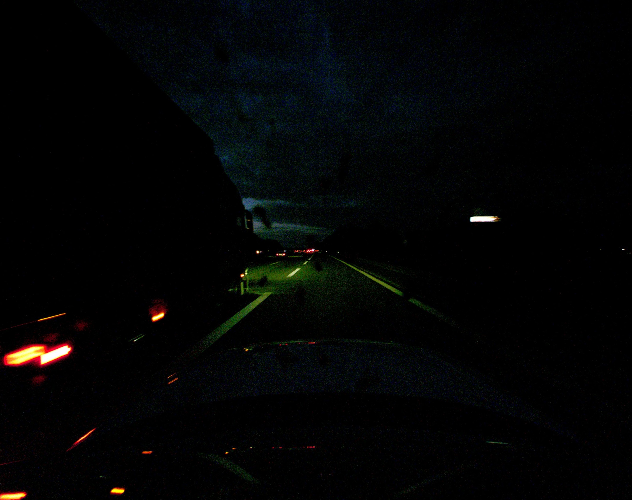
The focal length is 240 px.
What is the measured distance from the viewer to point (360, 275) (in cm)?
1399

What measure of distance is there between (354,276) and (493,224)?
93.2ft

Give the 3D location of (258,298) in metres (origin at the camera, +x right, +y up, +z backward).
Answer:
(-1.97, -1.57, -7.59)

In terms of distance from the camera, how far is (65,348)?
7.77ft

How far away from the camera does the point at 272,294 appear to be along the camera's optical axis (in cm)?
831

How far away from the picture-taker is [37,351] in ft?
6.74

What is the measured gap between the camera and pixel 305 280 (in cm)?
1204

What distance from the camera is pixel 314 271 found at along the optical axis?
1702cm

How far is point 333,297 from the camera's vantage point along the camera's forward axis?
294 inches

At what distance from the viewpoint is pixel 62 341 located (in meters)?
2.37

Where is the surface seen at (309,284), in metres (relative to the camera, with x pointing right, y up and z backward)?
(-0.49, -1.58, -10.70)

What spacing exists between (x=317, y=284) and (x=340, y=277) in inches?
122

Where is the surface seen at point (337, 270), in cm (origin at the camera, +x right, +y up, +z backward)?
(126, -160, -1747)

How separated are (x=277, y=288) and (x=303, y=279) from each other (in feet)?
10.1

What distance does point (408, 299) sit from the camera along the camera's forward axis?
23.2 feet

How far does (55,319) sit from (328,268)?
1717 centimetres

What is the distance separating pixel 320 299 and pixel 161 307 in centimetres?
430

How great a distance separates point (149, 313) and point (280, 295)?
187 inches
